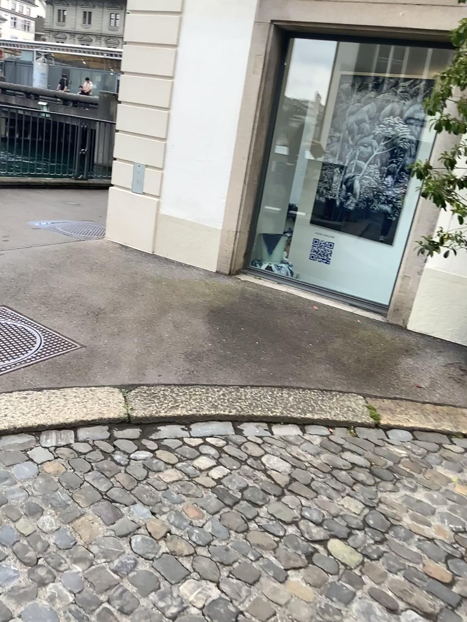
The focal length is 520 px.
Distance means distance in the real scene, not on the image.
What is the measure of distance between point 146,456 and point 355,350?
189 centimetres

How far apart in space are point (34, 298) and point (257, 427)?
1990 millimetres

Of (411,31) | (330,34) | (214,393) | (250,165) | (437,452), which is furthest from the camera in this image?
(250,165)

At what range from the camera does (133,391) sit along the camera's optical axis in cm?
277

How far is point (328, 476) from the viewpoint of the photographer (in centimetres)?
233

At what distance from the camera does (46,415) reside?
2455 mm

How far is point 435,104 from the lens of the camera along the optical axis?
11.9 feet

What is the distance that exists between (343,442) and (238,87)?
3269 mm

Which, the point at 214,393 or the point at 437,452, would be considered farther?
the point at 214,393

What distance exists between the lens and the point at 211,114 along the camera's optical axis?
472cm

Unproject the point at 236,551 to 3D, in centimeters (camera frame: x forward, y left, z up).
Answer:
(182, -1, -87)

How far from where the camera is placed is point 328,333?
12.7ft

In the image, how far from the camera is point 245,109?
14.9 ft

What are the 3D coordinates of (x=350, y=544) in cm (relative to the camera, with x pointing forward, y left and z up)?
(194, -44, -90)

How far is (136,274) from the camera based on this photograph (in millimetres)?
4590

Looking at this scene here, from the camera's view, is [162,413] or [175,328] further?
[175,328]

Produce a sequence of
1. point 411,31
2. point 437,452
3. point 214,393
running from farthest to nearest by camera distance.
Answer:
point 411,31 > point 214,393 > point 437,452

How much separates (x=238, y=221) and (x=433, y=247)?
2.10 meters

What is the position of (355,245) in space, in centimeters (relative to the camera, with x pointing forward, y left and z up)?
(463, -110, 53)

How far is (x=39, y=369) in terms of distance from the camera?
2826 mm

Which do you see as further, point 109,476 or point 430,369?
point 430,369

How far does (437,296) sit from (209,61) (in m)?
2.86

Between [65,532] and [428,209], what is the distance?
3376mm
